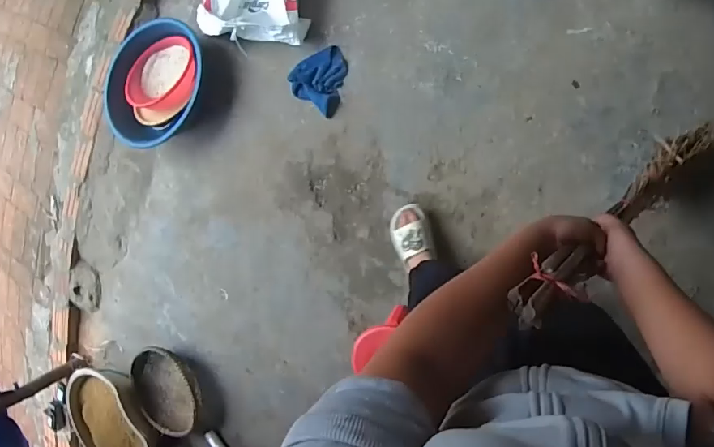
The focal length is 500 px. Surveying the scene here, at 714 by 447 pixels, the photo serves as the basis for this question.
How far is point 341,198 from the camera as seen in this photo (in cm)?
142.2

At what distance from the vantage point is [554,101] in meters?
1.194

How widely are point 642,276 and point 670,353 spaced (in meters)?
0.100

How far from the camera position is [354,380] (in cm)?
35.5

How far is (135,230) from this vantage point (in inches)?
65.09

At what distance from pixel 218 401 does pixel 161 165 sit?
79.9 centimetres

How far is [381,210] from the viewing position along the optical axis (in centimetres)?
139.3

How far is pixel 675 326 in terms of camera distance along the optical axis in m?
0.386

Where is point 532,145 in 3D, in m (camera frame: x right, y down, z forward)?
(0.448, -0.205, 1.227)

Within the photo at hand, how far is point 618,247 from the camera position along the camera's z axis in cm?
51.4

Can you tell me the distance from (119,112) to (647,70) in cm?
161.9

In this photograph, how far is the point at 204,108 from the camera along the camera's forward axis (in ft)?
4.923

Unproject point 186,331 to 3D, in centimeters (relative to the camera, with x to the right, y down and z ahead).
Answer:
(-59.8, 35.0, 160.7)

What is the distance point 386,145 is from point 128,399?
4.147 ft

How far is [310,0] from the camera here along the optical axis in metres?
1.398

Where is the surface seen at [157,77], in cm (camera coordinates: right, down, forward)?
(-67.8, -46.1, 150.0)
